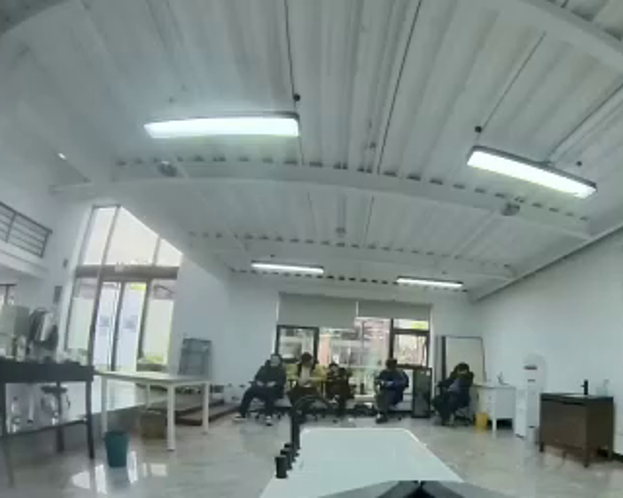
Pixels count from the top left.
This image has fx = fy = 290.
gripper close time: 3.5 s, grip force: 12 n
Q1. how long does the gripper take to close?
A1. 3.5 seconds

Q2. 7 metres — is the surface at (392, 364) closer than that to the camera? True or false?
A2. True.

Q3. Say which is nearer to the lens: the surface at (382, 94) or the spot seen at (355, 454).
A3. The spot seen at (355, 454) is closest.

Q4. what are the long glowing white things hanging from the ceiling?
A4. they're ceiling light fixtures.

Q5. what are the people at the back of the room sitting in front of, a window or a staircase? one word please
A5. window

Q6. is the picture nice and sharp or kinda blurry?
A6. it's kinda blurry, with little fine detail on the people and things at the back.

